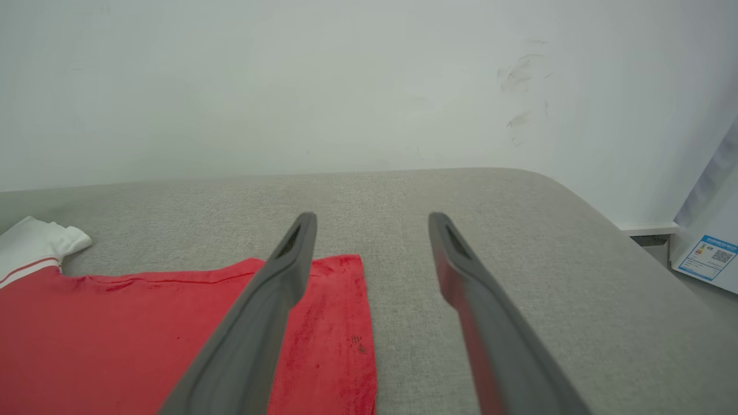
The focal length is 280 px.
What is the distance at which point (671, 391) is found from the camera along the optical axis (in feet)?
0.54

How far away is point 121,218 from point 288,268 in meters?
0.37

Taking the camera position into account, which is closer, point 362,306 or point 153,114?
point 362,306

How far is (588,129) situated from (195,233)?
739mm

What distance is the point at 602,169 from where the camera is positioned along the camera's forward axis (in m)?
0.64

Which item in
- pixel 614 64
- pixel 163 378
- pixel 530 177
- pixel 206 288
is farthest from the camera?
pixel 614 64

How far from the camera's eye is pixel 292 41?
48.9 centimetres

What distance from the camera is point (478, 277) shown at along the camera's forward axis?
0.08m

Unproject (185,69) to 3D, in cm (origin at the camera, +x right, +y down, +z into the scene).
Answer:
(-33.3, -24.7, 50.7)

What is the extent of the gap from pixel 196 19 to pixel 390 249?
0.51 m

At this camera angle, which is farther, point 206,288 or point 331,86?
point 331,86

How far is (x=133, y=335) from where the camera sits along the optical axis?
19.7 centimetres

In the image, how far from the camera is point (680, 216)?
0.71m

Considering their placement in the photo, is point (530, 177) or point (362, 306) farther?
point (530, 177)

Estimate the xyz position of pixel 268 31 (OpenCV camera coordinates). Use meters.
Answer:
(-0.171, -0.297, 0.480)

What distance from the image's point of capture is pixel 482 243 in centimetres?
27.9

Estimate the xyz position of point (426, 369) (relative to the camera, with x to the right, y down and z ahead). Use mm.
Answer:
(38, 107, 180)

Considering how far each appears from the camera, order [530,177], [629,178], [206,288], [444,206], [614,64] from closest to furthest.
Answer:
[206,288] < [444,206] < [530,177] < [614,64] < [629,178]

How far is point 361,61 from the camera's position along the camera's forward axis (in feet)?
1.67

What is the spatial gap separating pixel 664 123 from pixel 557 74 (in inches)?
11.60

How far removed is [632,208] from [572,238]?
616 mm

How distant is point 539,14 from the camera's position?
0.48m

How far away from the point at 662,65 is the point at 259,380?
82.0 centimetres
